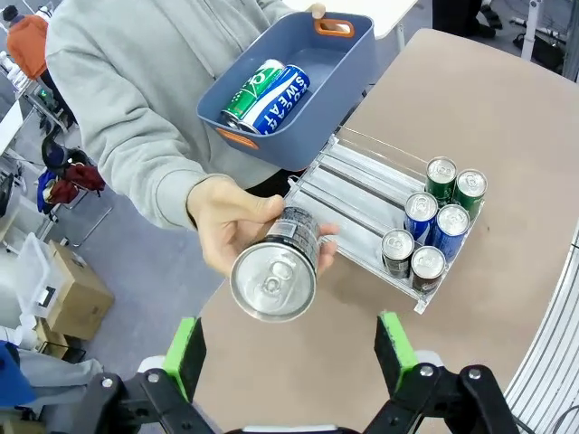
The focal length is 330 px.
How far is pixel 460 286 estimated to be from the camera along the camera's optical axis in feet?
1.751

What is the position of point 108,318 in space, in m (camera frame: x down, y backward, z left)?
(0.652, -1.842, 1.201)

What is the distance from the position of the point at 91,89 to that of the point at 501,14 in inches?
117.66

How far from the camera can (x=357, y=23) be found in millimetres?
459

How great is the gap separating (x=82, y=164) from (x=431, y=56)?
2.410 m

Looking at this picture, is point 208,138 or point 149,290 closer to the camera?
point 208,138

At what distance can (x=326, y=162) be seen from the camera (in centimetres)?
73.2

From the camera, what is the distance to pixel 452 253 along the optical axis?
504 mm

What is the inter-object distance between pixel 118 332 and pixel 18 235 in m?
1.514

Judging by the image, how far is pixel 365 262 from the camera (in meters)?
0.603

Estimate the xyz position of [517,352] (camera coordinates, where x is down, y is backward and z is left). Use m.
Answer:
(0.236, -0.445, -0.406)

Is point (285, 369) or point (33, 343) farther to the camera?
point (33, 343)

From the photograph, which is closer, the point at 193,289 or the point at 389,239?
the point at 389,239

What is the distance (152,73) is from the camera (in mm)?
486

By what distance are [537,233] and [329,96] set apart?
0.490m

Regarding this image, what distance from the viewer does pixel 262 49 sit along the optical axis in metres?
0.526

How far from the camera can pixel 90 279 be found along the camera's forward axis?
1.813 meters
